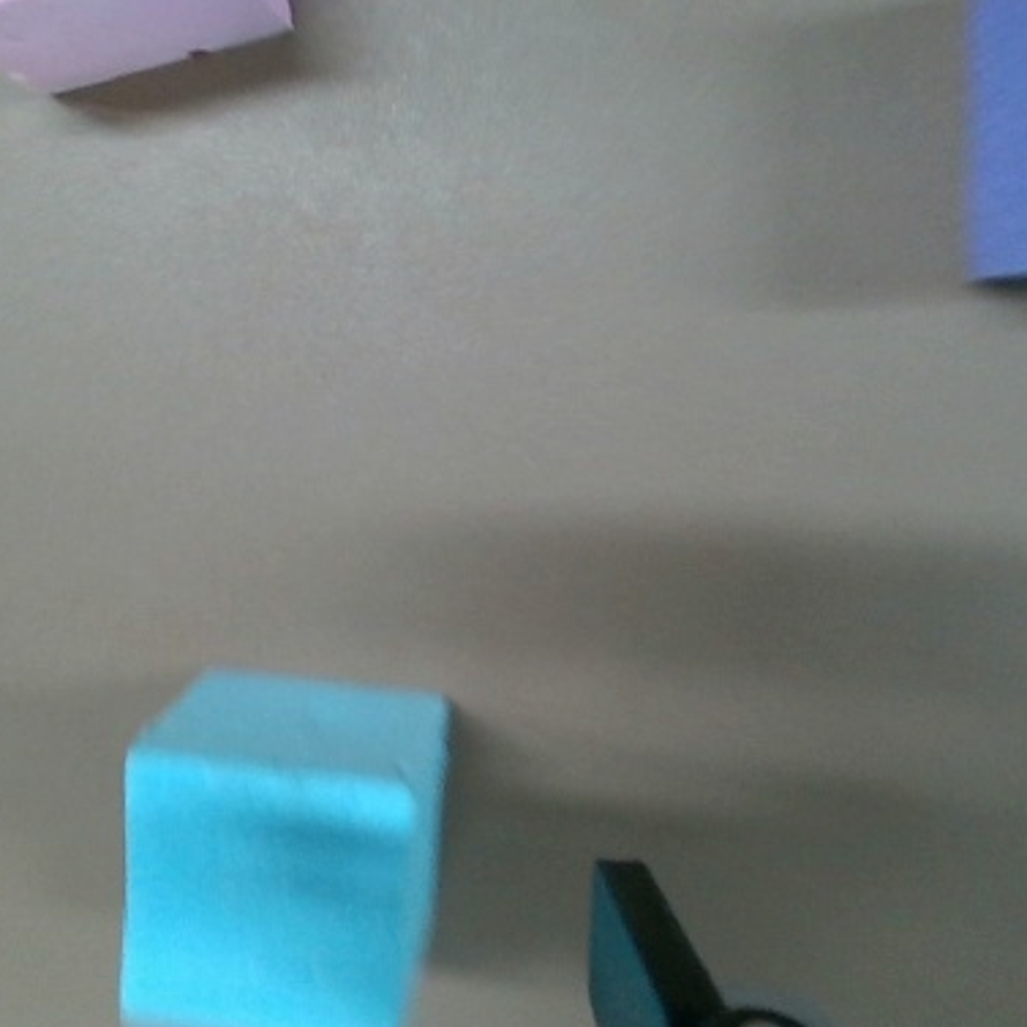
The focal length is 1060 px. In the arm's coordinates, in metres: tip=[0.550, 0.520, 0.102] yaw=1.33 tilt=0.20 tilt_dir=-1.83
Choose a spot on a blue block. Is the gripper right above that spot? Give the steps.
Blue block: pixel (281, 867)
Spot straight below the gripper: (361, 754)
Error right in the image ≈ -0.015 m
Error up in the image ≈ -0.020 m
Image right, in the arm's axes = (cos(yaw), sin(yaw)) = (cos(1.33), sin(1.33)) = (0.238, 0.971)
Image up, in the arm's axes = (-sin(yaw), cos(yaw)) = (-0.971, 0.238)
Move = error right * image right + error up * image up = -0.015 * (0.238, 0.971) + (-0.020) * (-0.971, 0.238) = (0.016, -0.019) m
New position = tip + move = (0.550, 0.520) + (0.016, -0.019) = (0.566, 0.501) m
Distance to move = sqrt(0.016^2 + (-0.019)^2) = 0.025 m
Lined up (within 0.02 m)? 0.025 >= 0.02, so no
